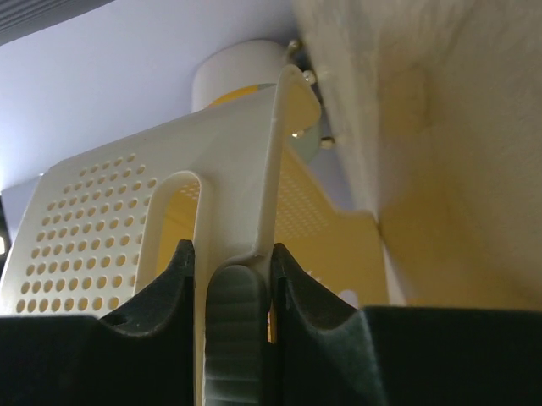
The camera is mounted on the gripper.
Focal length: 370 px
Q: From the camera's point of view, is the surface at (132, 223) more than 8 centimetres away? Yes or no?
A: yes
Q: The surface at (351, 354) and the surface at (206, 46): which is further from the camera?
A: the surface at (206, 46)
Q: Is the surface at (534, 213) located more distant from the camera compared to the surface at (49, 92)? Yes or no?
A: no
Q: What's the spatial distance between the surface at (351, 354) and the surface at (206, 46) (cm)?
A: 73.0 centimetres
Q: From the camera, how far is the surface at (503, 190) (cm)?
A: 10.8 centimetres
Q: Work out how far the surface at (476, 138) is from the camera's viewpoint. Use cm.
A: 11.3 centimetres
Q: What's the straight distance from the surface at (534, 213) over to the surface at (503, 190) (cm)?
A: 1.3 centimetres
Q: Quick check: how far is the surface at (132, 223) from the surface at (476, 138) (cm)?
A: 13.9 centimetres
